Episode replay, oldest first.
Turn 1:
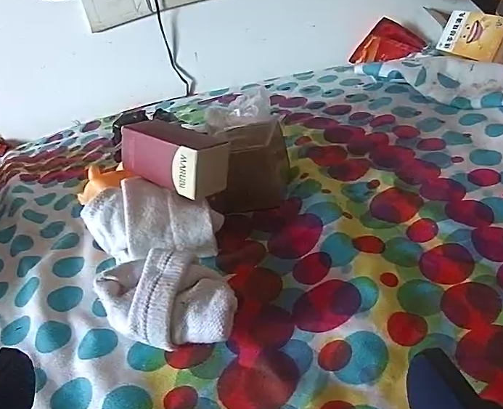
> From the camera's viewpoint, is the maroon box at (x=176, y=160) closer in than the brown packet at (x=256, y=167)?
Yes
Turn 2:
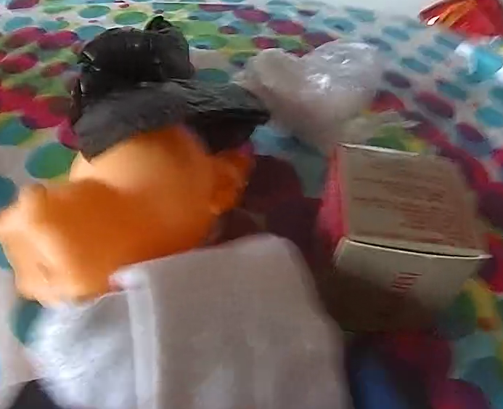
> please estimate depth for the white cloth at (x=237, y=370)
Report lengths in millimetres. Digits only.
90
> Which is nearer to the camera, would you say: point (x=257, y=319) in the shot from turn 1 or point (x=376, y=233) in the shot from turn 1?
point (x=257, y=319) in the shot from turn 1
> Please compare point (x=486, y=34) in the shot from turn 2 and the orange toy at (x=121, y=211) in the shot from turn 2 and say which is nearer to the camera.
orange toy at (x=121, y=211) in the shot from turn 2
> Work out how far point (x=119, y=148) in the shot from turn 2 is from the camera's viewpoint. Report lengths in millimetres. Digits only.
122
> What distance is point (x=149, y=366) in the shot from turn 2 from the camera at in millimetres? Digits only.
84
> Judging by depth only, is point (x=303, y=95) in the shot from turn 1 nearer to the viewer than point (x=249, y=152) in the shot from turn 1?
No
